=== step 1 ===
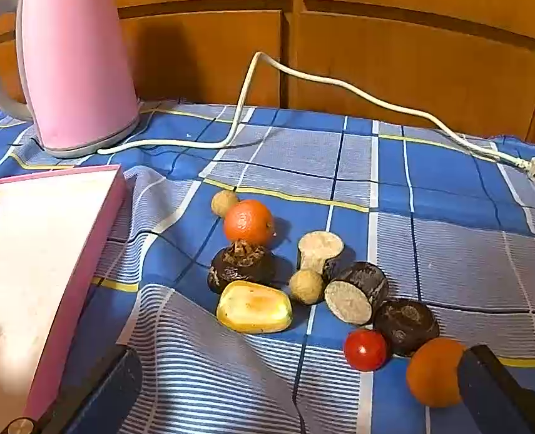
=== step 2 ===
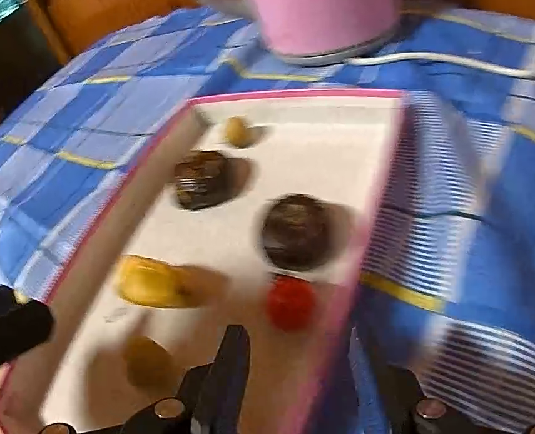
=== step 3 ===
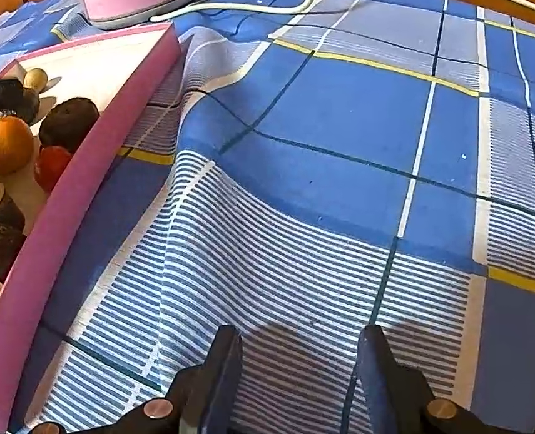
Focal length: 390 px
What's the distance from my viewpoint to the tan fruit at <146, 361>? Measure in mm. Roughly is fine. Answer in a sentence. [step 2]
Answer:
The estimated depth of the tan fruit at <146, 361> from the camera is 186 mm.
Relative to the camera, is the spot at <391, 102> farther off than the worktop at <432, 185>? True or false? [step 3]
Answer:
True.
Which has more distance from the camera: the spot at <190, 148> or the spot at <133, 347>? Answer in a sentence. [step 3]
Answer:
Between the spot at <133, 347> and the spot at <190, 148>, the object deeper in the scene is the spot at <190, 148>.
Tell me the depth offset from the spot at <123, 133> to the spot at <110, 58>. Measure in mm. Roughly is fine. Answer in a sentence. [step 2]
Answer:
The front-to-back separation from the spot at <123, 133> back to the spot at <110, 58> is 259 mm.
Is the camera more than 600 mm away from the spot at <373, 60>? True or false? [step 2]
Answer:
False.
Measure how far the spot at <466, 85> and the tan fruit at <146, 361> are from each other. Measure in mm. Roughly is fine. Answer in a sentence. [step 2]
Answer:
The Euclidean distance from the spot at <466, 85> to the tan fruit at <146, 361> measures 292 mm.
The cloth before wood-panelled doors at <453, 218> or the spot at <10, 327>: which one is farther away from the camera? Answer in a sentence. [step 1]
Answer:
Given the cloth before wood-panelled doors at <453, 218> and the spot at <10, 327>, the farther one from the lens is the cloth before wood-panelled doors at <453, 218>.
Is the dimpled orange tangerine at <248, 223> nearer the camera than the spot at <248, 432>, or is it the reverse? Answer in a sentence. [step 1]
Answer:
The nearer to the camera, of the dimpled orange tangerine at <248, 223> and the spot at <248, 432>, is the spot at <248, 432>.
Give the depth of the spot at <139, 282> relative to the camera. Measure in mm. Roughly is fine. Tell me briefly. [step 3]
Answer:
The depth of the spot at <139, 282> is 159 mm.
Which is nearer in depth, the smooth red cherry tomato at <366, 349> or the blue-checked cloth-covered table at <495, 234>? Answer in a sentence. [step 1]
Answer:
Of the smooth red cherry tomato at <366, 349> and the blue-checked cloth-covered table at <495, 234>, the one in front from the camera's view is the smooth red cherry tomato.
